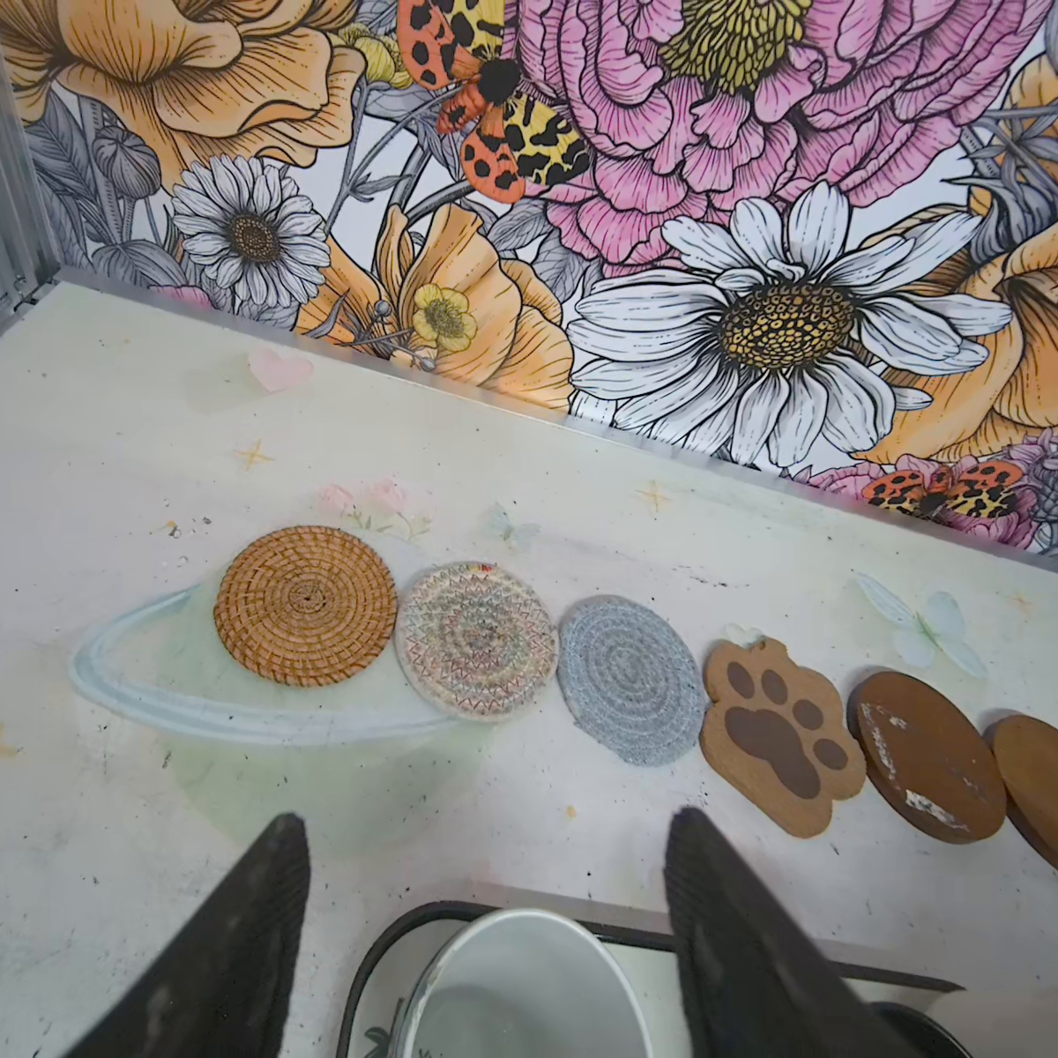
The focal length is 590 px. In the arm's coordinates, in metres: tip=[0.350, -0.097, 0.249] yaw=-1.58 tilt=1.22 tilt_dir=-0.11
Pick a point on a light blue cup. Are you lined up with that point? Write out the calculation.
Light blue cup: at (517, 993)
Going straight down, the gripper lands at: (350, 1005)
Offset right in the picture ~ 0.068 m
Offset up in the picture ~ 0.004 m
Picture right, in the arm's axes = (cos(yaw), sin(yaw)) = (cos(-1.58), sin(-1.58)) = (-0.009, -1.000)
Picture up, in the arm's axes = (-sin(yaw), cos(yaw)) = (1.000, -0.009)
Move = offset right * picture right + offset up * picture up = 0.068 * (-0.009, -1.000) + 0.004 * (1.000, -0.009) = (0.003, -0.068) m
Goal = tip + move = (0.350, -0.097) + (0.003, -0.068) = (0.353, -0.165) m
Distance to move = sqrt(0.003**2 + (-0.068)**2) = 0.068 m
Lined up (within 0.02 m)? 0.068 >= 0.02, so no
